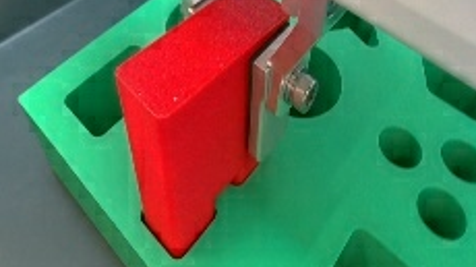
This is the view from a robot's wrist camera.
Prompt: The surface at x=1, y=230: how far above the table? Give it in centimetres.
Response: Approx. 0.0 cm

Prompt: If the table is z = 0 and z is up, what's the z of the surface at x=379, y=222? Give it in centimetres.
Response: Approx. 4.3 cm

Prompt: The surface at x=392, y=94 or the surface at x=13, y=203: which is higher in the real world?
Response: The surface at x=392, y=94

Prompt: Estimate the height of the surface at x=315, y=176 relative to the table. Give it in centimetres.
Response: Approx. 4.3 cm

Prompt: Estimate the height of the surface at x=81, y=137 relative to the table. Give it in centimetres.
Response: Approx. 4.5 cm

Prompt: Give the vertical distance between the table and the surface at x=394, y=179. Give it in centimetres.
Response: Approx. 4.1 cm

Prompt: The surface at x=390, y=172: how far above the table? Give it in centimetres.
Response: Approx. 4.1 cm

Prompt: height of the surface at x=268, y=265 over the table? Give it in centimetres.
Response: Approx. 4.5 cm

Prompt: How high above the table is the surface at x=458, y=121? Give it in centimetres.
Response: Approx. 3.8 cm

